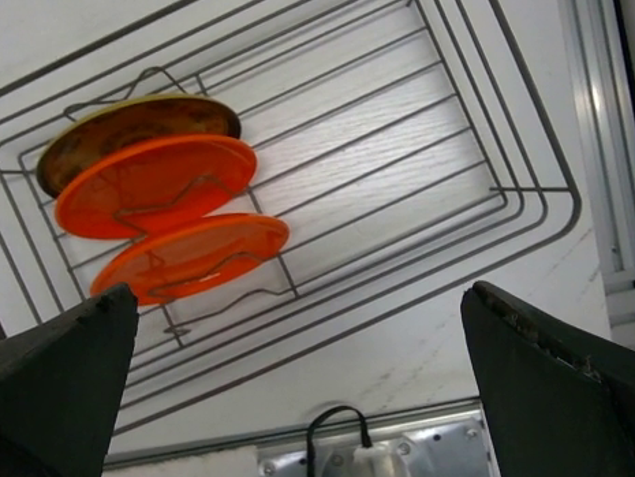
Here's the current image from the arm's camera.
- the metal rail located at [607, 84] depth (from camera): 47 centimetres.
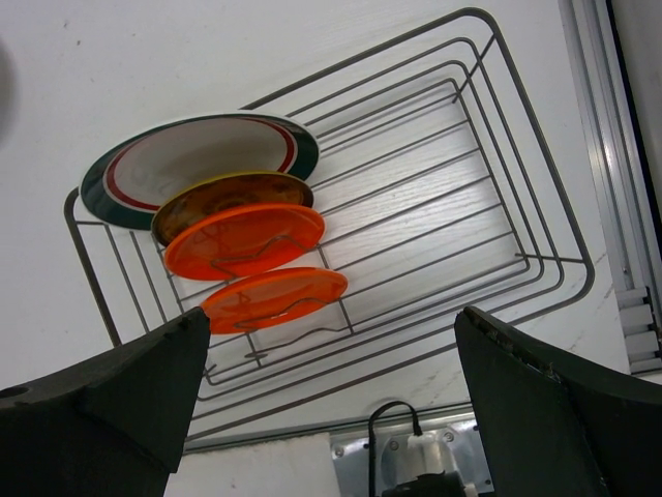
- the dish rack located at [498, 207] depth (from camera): 42 centimetres.
